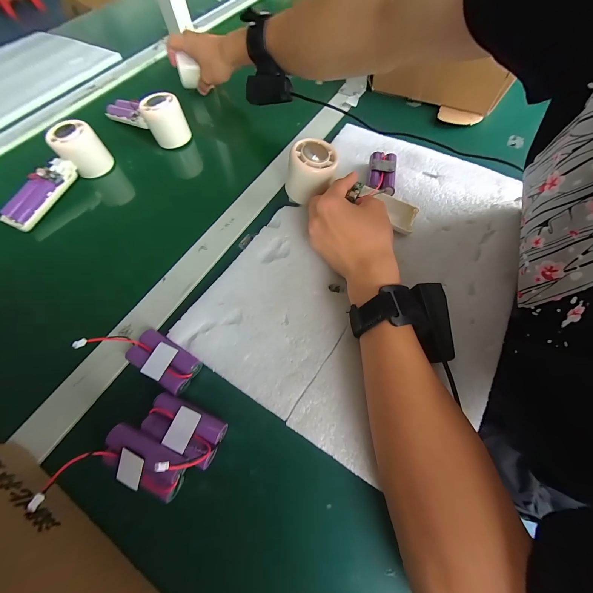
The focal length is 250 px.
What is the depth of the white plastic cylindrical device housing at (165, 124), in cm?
38.5
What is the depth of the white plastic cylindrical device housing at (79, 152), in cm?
36.2
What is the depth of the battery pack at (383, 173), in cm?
33.0
